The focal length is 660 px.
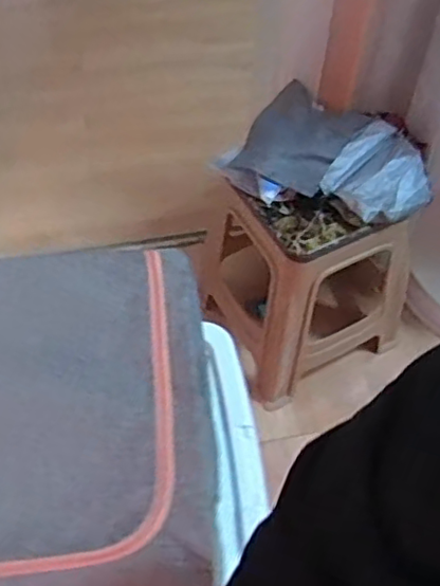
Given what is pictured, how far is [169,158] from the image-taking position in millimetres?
2051

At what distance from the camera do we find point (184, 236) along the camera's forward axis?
1.77 meters

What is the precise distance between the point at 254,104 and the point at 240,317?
82.3 centimetres

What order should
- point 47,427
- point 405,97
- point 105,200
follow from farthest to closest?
point 105,200, point 405,97, point 47,427

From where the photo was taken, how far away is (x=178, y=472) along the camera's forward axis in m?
0.65

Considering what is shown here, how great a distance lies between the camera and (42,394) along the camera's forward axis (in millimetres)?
738

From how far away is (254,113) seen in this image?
6.622 feet

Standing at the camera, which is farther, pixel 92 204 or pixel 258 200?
pixel 92 204

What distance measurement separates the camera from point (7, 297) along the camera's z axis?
79.0cm

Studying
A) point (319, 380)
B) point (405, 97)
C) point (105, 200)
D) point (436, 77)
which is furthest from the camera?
point (105, 200)

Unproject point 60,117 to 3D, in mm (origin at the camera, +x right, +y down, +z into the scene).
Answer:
(-511, -561, 2091)

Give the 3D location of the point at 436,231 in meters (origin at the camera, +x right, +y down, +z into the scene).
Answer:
(0.451, -0.129, 1.379)

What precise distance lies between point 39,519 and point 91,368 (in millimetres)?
167

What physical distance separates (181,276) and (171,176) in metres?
1.18

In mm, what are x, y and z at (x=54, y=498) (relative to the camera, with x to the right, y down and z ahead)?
(-166, 206, 674)

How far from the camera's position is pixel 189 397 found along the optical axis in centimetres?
70.9

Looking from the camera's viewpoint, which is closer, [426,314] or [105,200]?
[426,314]

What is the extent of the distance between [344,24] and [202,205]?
0.64 m

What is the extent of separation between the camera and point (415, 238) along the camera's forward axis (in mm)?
1413

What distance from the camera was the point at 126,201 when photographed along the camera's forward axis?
1936 millimetres

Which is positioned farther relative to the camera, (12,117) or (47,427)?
(12,117)

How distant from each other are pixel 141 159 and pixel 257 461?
51.56 inches

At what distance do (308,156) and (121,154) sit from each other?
3.259ft
